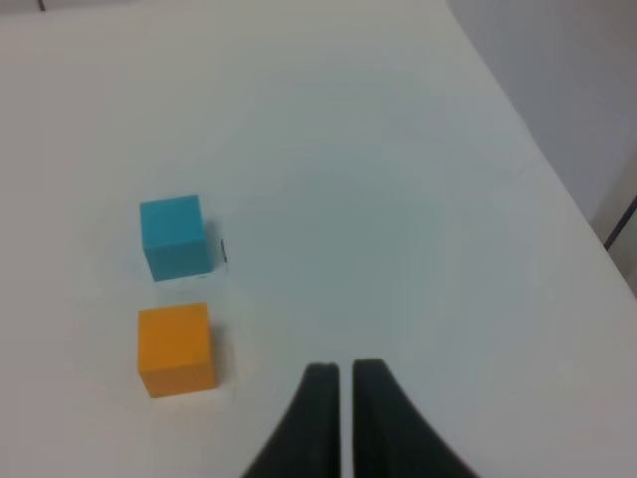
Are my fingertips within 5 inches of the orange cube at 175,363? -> no
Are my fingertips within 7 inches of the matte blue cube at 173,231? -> no
